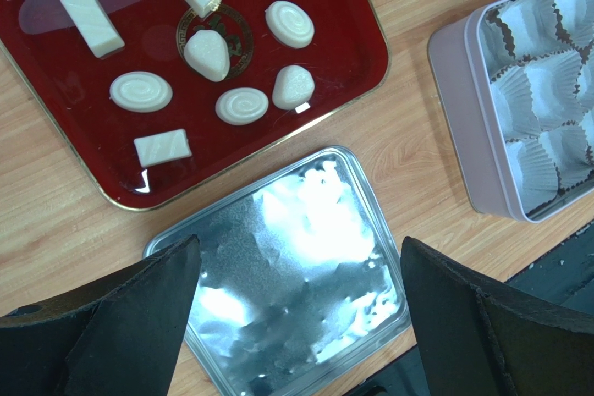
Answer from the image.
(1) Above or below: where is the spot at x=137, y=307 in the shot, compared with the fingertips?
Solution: below
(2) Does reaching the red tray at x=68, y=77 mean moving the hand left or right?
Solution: left
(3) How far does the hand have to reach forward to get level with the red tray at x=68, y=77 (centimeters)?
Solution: 13.3 cm
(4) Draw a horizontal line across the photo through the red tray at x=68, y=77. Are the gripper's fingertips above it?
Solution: no
